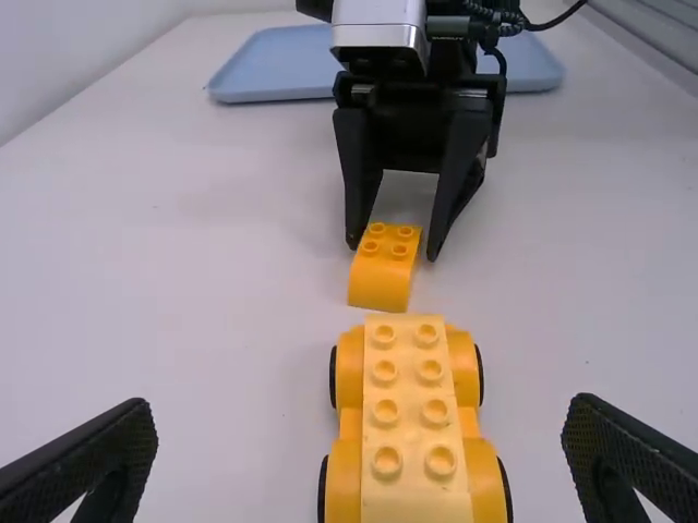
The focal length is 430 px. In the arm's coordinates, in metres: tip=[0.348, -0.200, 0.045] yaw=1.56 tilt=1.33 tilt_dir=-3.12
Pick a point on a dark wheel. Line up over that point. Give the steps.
Dark wheel: pixel (323, 467)
Spot straight below the gripper: (378, 496)
Offset right in the image ≈ -0.020 m
Offset up in the image ≈ 0.017 m
Image right, in the arm's axes = (cos(yaw), sin(yaw)) = (cos(1.56), sin(1.56)) = (0.011, 1.000)
Image up, in the arm's axes = (-sin(yaw), cos(yaw)) = (-1.000, 0.011)
Move = offset right × image right + offset up × image up = -0.020 × (0.011, 1.000) + 0.017 × (-1.000, 0.011) = (-0.017, -0.020) m
New position = tip + move = (0.348, -0.200) + (-0.017, -0.020) = (0.331, -0.220) m
Length of the move = √((-0.017)² + (-0.020)²) = 0.026 m
Lined up already (within 0.02 m)? 0.026 ≥ 0.02, so no
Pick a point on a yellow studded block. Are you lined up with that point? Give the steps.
Yellow studded block: pixel (382, 272)
Spot straight below the gripper: (378, 496)
Offset right in the image ≈ 0.005 m
Offset up in the image ≈ 0.116 m
Image right, in the arm's axes = (cos(yaw), sin(yaw)) = (cos(1.56), sin(1.56)) = (0.011, 1.000)
Image up, in the arm's axes = (-sin(yaw), cos(yaw)) = (-1.000, 0.011)
Move = offset right × image right + offset up × image up = 0.005 × (0.011, 1.000) + 0.116 × (-1.000, 0.011) = (-0.116, 0.006) m
New position = tip + move = (0.348, -0.200) + (-0.116, 0.006) = (0.232, -0.194) m
Length of the move = √((-0.116)² + 0.006²) = 0.116 m
Lined up (within 0.02 m)? 0.116 ≥ 0.02, so no
